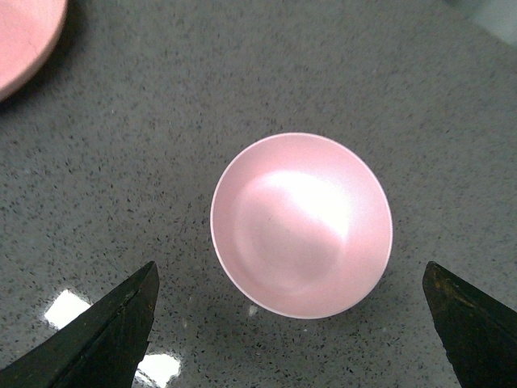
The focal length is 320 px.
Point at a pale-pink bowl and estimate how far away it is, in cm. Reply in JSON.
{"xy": [300, 216], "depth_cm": 25.2}
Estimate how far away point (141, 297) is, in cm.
8.6
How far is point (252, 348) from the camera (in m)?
0.22
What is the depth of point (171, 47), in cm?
27.5
